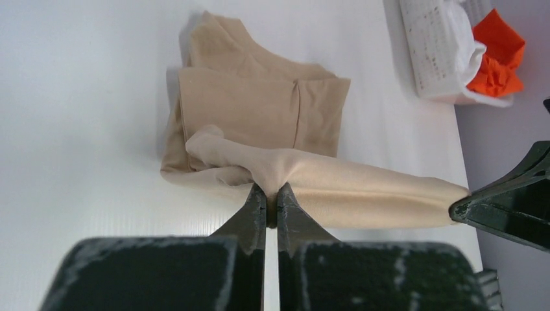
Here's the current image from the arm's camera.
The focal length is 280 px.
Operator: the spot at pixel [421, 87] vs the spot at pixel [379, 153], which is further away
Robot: The spot at pixel [421, 87].
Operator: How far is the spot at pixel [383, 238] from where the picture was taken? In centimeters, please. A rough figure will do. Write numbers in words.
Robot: Forty-eight centimetres.
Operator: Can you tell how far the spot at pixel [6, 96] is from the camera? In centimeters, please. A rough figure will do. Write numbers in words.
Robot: Twenty-five centimetres.
